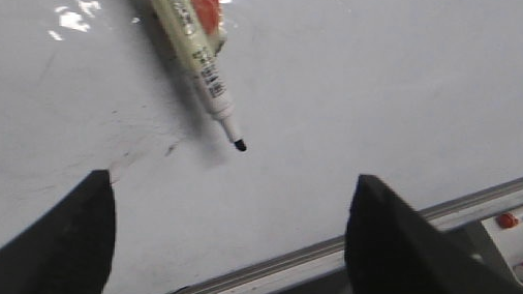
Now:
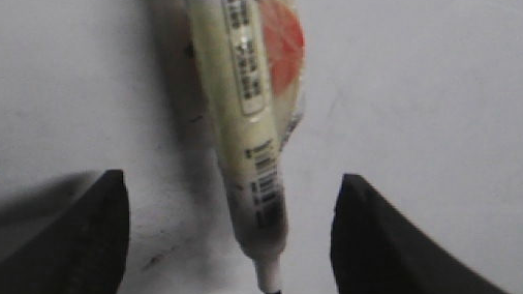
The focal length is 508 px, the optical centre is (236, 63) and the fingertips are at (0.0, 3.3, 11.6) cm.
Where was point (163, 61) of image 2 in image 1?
[146, 28]
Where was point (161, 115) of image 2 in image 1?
[152, 59]
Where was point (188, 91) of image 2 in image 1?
[164, 43]
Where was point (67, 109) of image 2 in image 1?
[102, 63]
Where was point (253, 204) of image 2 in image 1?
[206, 84]
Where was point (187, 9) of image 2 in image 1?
out of view
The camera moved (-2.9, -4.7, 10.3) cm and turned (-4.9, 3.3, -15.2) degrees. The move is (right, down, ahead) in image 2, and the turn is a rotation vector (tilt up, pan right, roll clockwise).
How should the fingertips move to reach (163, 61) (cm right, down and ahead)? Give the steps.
Same point in image 1: (146, 28)
Lens distortion: small
With the camera's turn undone = (146, 28) rotated by (4.9, -3.3, 15.2) degrees = (133, -43)
Parallax in y = -43 - 61 = -104 px
Pixels from centre = -43 - 63 = -106 px
Depth = (focal length * move down - pixels from centre * move ahead) / parallax = (508 * (-4.7) - (-106) * 10.3) / (-104) = (-2387.6 - (-1091.8)) / (-104) = -1295.8 / (-104) = 12.5 cm
Right of the camera = (x - centre x) * depth / focal length = (163 - 236) * 12.5 / 508 = -1.8 cm
Down from the camera = (y - centre y) * depth / focal length = (61 - 63) * 12.5 / 508 = 0.0 cm
From the fingertips = (right, down, depth) - fingertips = (-1.8, 0.0, 12.5) - (0.0, 3.3, 11.6) = (-1.8, -3.3, 0.9) cm
Would closing now pinch that exact spot? no
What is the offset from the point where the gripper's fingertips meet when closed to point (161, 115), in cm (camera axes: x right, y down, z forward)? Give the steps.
Same point in image 1: (152, 59)
Lens distortion: small
With the camera's turn undone = (152, 59) rotated by (4.9, -3.3, 15.2) degrees = (131, -11)
Parallax in y = -11 - 115 = -126 px
Pixels from centre = -11 - 63 = -74 px
Depth = (focal length * move down - pixels from centre * move ahead) / parallax = (508 * (-4.7) - (-74) * 10.3) / (-126) = (-2387.6 - (-762.2)) / (-126) = -1625.4 / (-126) = 12.9 cm
Right of the camera = (x - centre x) * depth / focal length = (161 - 236) * 12.9 / 508 = -1.9 cm
Down from the camera = (y - centre y) * depth / focal length = (115 - 63) * 12.9 / 508 = 1.3 cm
From the fingertips = (right, down, depth) - fingertips = (-1.9, 1.3, 12.9) - (0.0, 3.3, 11.6) = (-1.9, -2.0, 1.3) cm
Would closing now pinch that exact spot? no
